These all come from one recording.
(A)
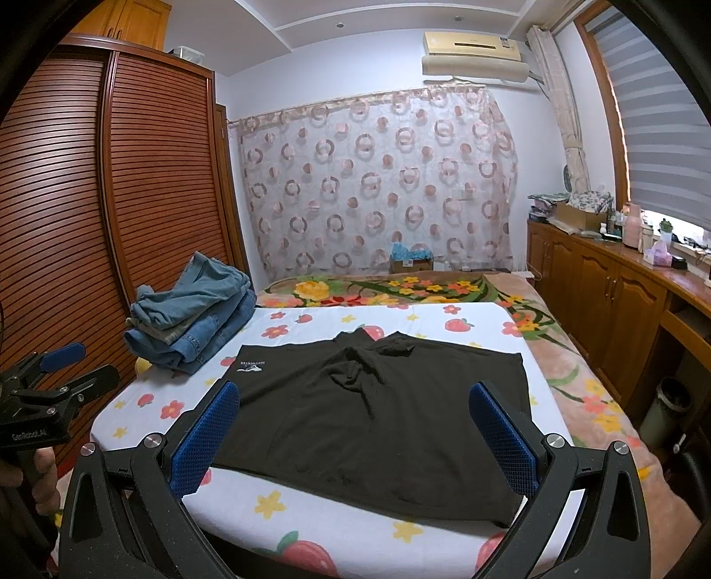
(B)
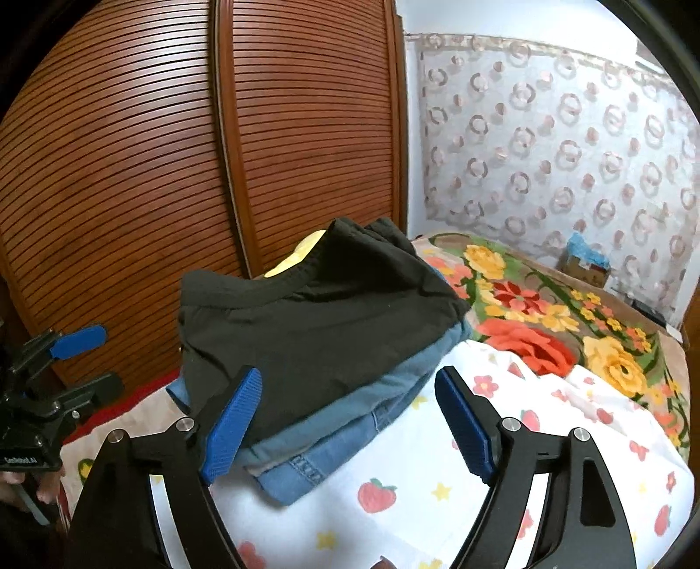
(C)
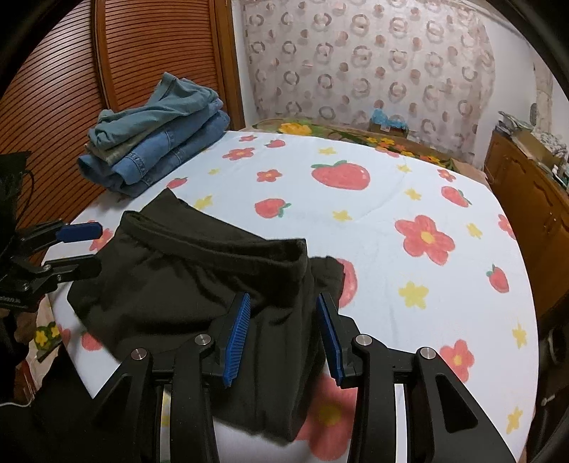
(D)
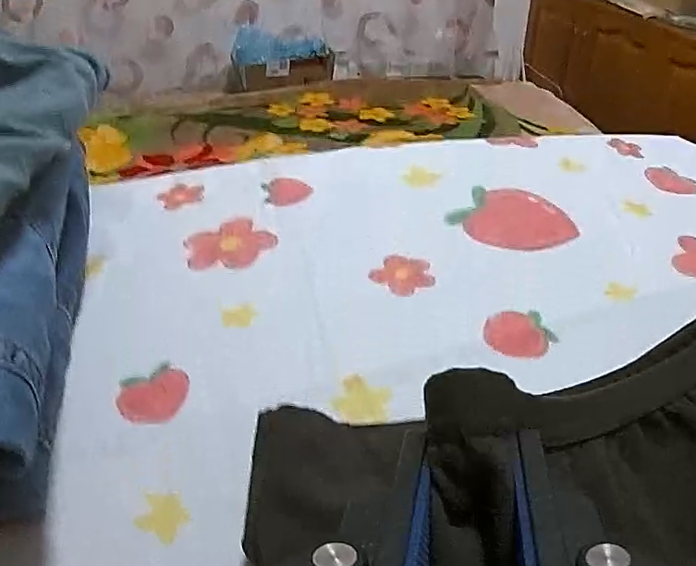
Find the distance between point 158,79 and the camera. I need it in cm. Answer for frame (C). 63 cm
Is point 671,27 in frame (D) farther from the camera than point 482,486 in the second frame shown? yes
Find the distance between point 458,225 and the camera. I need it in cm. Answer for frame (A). 183 cm
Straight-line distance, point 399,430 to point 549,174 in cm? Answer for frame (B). 173 cm
